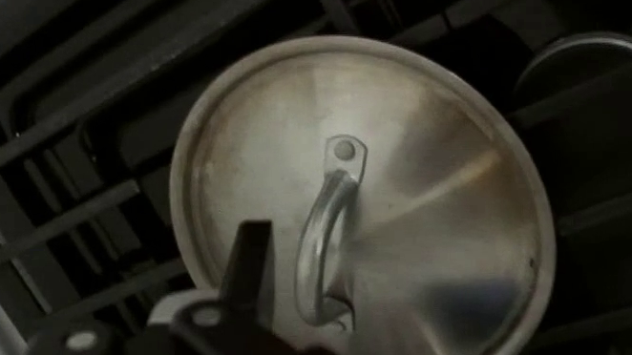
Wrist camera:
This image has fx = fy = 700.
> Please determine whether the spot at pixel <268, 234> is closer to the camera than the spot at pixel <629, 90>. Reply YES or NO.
YES
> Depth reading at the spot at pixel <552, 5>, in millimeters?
290
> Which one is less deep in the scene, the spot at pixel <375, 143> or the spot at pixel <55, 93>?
spot at pixel <375, 143>
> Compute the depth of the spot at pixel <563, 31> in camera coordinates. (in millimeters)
294
